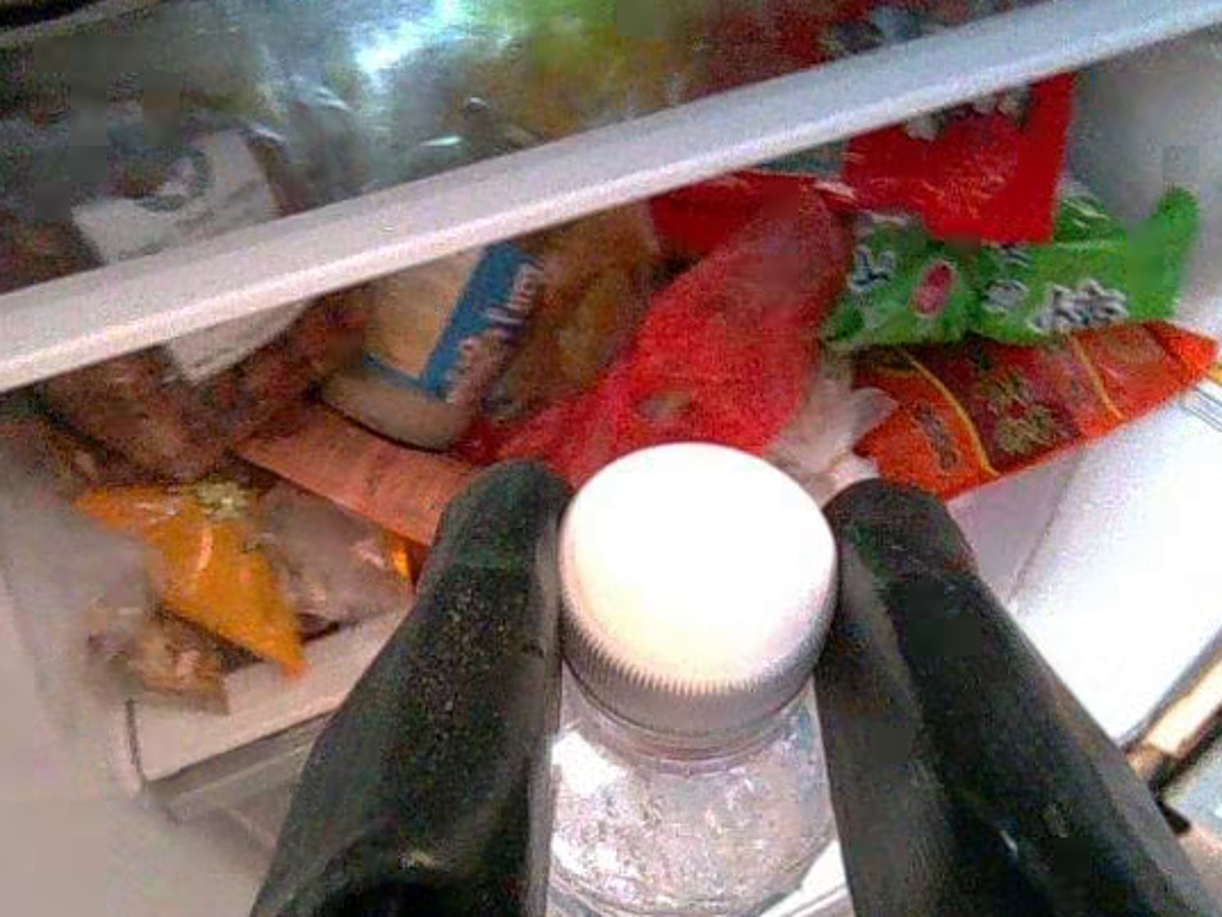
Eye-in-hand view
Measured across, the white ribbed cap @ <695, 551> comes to 24 millimeters.
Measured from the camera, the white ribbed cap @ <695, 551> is 85 millimeters away.
